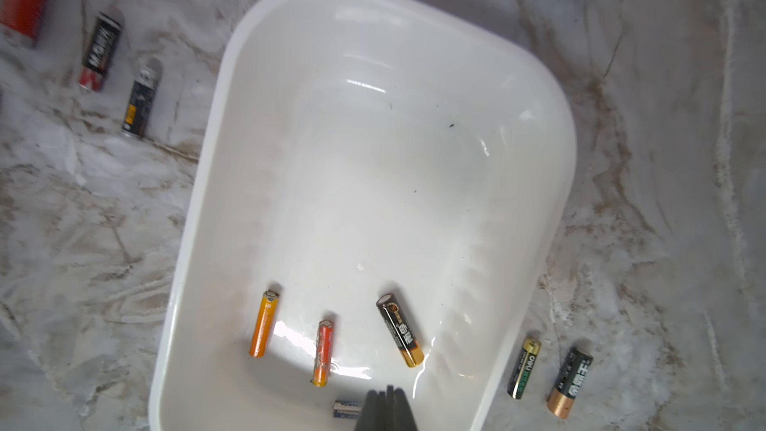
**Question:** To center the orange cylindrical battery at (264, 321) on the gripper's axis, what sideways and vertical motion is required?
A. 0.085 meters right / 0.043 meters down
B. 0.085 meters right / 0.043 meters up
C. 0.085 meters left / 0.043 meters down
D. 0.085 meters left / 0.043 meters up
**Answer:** C

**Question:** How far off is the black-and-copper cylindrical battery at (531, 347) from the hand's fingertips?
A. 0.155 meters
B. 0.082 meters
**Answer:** A

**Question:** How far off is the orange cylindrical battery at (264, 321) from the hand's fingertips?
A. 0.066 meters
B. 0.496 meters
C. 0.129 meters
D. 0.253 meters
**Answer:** C

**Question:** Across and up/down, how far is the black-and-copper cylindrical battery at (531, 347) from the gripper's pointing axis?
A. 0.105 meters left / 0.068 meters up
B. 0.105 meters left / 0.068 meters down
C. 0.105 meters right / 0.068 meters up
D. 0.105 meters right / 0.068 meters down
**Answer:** D

